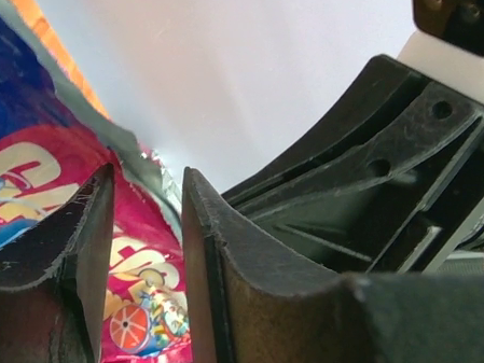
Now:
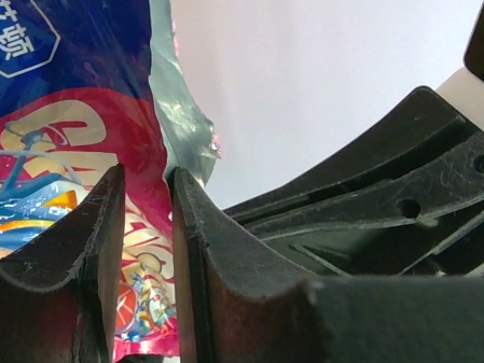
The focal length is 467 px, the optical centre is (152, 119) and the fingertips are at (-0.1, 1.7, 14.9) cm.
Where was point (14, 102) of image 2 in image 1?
out of view
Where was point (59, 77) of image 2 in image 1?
out of view
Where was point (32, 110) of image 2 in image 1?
out of view
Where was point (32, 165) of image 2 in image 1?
[4, 211]
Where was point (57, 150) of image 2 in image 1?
[24, 194]
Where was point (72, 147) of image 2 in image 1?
[36, 188]
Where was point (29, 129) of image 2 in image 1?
out of view
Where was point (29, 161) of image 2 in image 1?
out of view
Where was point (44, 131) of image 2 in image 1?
[5, 178]
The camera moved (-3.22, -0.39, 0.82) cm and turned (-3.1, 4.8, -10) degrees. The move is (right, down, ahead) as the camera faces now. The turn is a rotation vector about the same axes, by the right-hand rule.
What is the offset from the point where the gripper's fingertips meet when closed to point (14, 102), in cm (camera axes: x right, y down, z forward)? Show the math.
Same point in image 1: out of view, so can't triangulate
Depth by eye ≈ 13.3 cm
Right of the camera = (x - centre x) × depth / focal length = (14 - 152) × 13.3 / 467 = -3.9 cm
Down from the camera = (y - centre y) × depth / focal length = (102 - 119) × 13.3 / 467 = -0.5 cm
From the fingertips = (right, down, depth) - fingertips = (-3.9, -0.5, 13.3) - (-0.1, 1.7, 14.9) = (-3.8, -2.2, -1.6) cm
Between the fingers? no
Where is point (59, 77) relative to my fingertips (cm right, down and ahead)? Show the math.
Same point in image 1: out of view, so can't triangulate
Depth by eye ≈ 13.0 cm
Right of the camera = (x - centre x) × depth / focal length = (59 - 152) × 13.0 / 467 = -2.6 cm
Down from the camera = (y - centre y) × depth / focal length = (77 - 119) × 13.0 / 467 = -1.2 cm
From the fingertips = (right, down, depth) - fingertips = (-2.6, -1.2, 13.0) - (-0.1, 1.7, 14.9) = (-2.5, -2.9, -1.9) cm
Between the fingers? no
